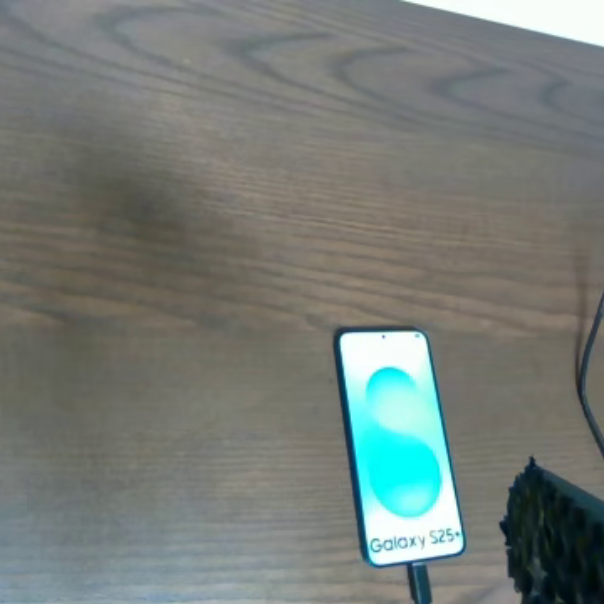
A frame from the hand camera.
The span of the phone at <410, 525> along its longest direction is 157 mm.
